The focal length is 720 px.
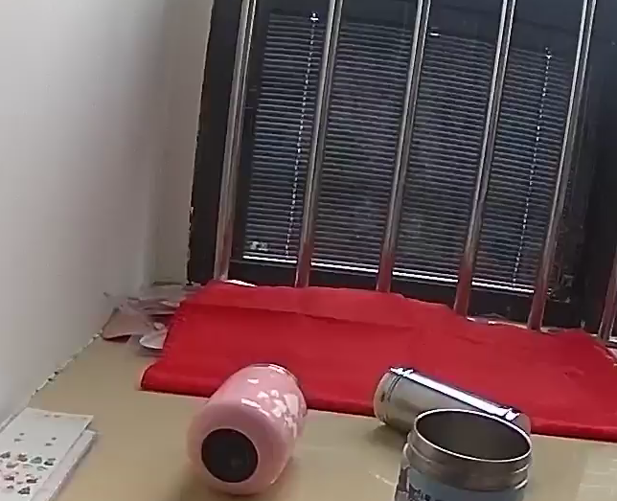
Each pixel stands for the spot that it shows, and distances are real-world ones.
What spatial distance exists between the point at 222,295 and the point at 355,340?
0.223 meters

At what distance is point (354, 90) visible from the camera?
113.6 centimetres

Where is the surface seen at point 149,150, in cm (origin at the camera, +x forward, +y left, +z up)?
(112.1, 25.0, 16.4)

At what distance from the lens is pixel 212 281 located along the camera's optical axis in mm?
1118

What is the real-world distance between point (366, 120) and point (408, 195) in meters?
0.141

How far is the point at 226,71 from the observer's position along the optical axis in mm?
1147

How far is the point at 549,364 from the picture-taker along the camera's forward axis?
935 mm

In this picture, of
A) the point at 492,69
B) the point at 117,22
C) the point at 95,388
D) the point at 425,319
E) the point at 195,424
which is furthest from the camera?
the point at 492,69

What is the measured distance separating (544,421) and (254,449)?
375mm

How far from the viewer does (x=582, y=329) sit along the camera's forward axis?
120.4 centimetres

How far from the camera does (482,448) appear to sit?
447mm

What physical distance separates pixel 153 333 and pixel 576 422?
0.534 metres

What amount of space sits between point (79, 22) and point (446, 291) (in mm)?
724

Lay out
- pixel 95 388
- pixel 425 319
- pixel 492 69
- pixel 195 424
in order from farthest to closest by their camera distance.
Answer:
1. pixel 492 69
2. pixel 425 319
3. pixel 95 388
4. pixel 195 424

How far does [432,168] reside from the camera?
1.152 meters

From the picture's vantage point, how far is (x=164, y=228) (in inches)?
48.24

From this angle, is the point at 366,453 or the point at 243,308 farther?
the point at 243,308

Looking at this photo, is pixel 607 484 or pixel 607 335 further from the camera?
pixel 607 335

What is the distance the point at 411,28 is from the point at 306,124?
9.13 inches

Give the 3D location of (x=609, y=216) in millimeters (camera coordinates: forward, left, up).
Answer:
(1152, -508, 73)

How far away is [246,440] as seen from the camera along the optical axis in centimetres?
52.6

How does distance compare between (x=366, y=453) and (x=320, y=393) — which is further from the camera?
(x=320, y=393)

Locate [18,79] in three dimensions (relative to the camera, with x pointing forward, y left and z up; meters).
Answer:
(0.605, 0.261, 0.164)
